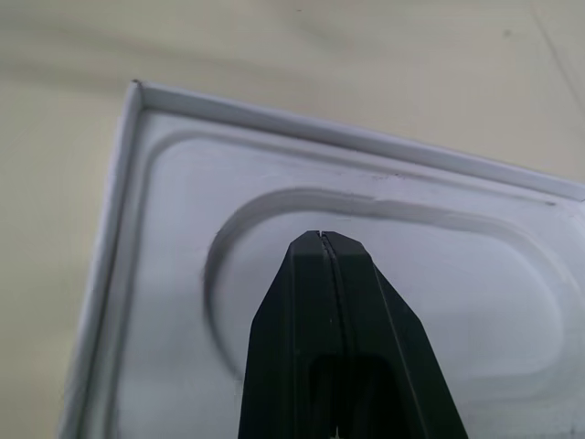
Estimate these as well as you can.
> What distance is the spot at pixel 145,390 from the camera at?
roughly 7.6cm
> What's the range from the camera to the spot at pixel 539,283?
roughly 13.5cm
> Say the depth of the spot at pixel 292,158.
roughly 11.6cm
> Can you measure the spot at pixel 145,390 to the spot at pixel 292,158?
roughly 7.6cm
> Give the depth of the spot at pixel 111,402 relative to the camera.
roughly 7.4cm
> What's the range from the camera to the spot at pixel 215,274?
roughly 9.5cm
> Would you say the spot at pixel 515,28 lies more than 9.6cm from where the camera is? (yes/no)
yes
